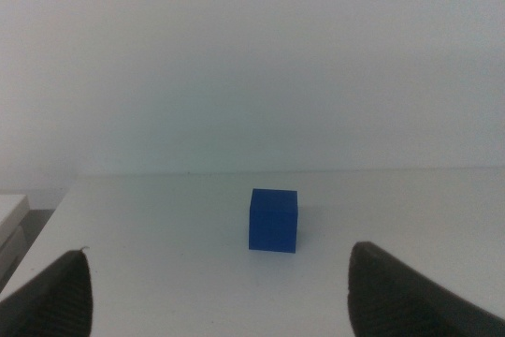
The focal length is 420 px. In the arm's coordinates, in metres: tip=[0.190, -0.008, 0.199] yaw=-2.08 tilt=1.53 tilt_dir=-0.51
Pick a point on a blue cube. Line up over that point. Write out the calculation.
Blue cube: pixel (273, 221)
Going straight down, the gripper lands: below the image
Error right in the image ~ 0.067 m
Error up in the image ~ 0.289 m
Image right, in the arm's axes = (cos(yaw), sin(yaw)) = (cos(-2.08), sin(-2.08)) = (-0.487, -0.873)
Image up, in the arm's axes = (-sin(yaw), cos(yaw)) = (0.873, -0.487)
Move = error right * image right + error up * image up = 0.067 * (-0.487, -0.873) + 0.289 * (0.873, -0.487) = (0.220, -0.199) m
Goal = tip + move = (0.190, -0.008) + (0.220, -0.199) = (0.410, -0.207) m
Distance to move = sqrt(0.220**2 + (-0.199)**2) = 0.297 m
Lined up before moving (within 0.02 m)? 0.297 >= 0.02, so no
